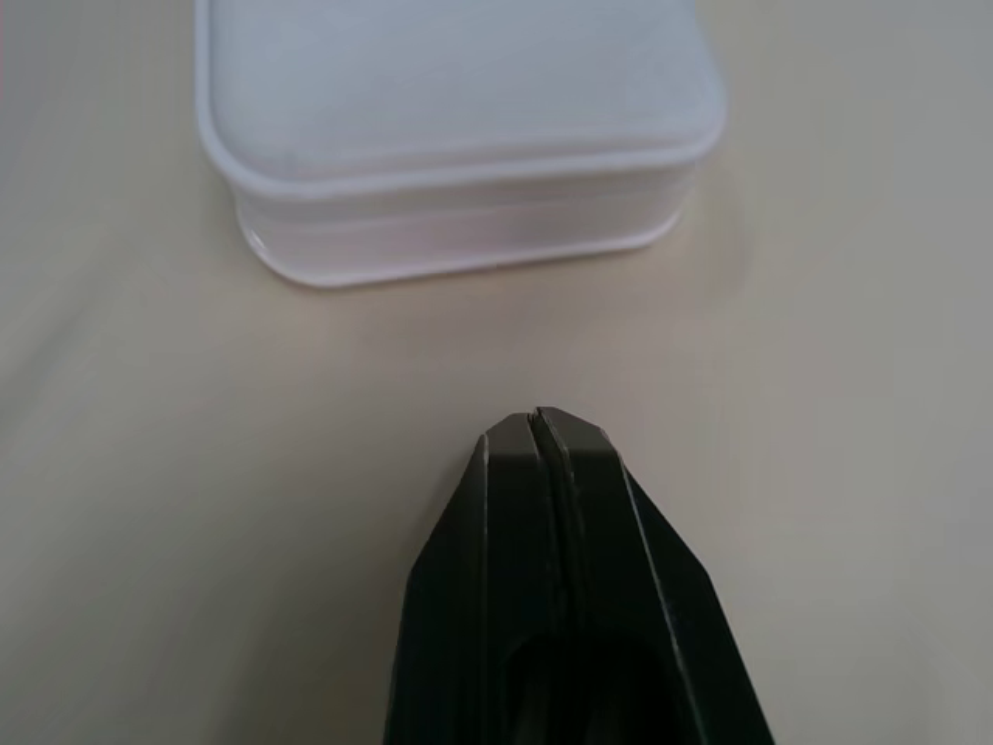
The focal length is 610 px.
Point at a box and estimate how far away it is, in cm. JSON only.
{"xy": [458, 110], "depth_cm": 8.8}
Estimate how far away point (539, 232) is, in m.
0.104
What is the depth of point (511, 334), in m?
0.107
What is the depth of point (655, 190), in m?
0.100
